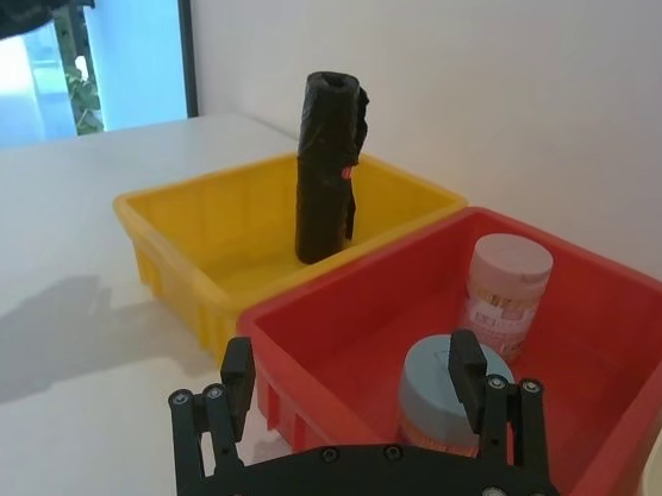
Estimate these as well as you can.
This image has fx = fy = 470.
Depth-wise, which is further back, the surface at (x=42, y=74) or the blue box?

Can't see any blue box

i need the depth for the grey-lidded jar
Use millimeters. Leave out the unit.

199

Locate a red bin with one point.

(x=617, y=353)

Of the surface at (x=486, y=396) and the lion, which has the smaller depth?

Not in the image

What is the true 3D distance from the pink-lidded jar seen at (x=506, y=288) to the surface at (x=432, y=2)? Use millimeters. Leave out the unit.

314

